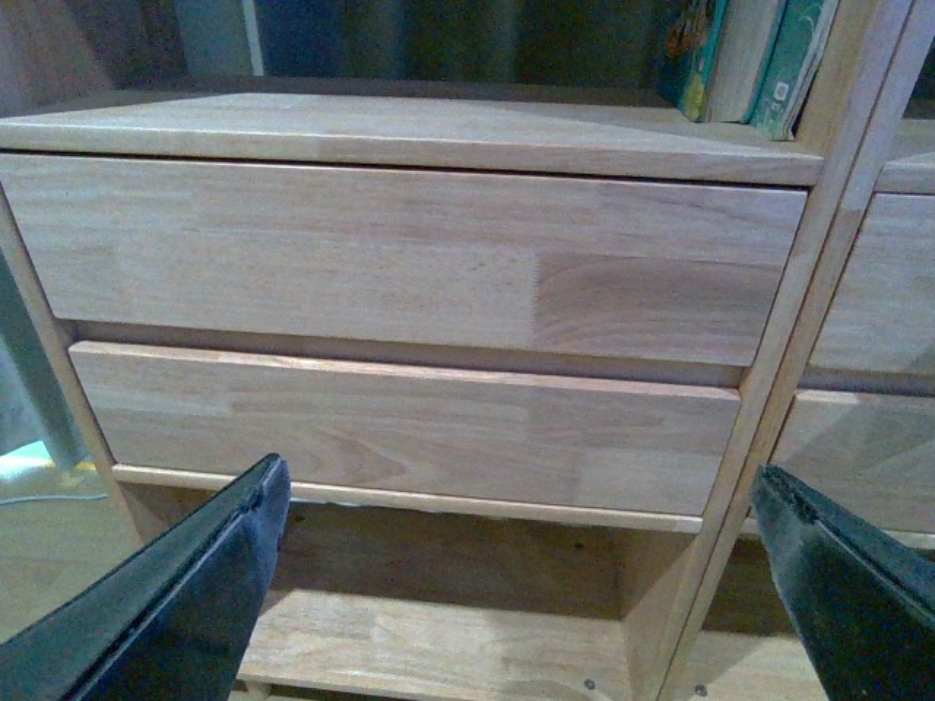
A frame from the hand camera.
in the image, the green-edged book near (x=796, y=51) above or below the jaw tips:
above
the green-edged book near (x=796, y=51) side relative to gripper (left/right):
right
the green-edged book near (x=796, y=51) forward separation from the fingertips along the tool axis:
34.8 centimeters
